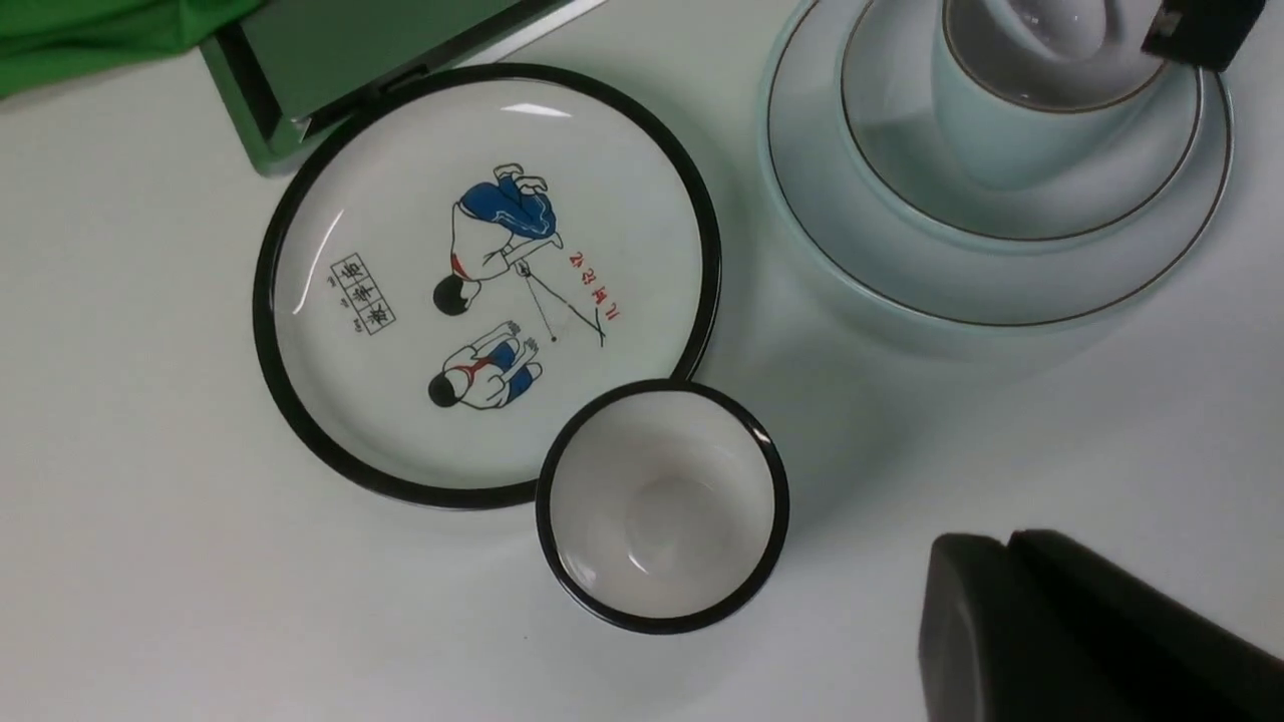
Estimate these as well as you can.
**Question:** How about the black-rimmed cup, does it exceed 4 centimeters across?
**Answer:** yes

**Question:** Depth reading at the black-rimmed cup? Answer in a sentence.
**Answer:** I'd estimate 33 centimeters.

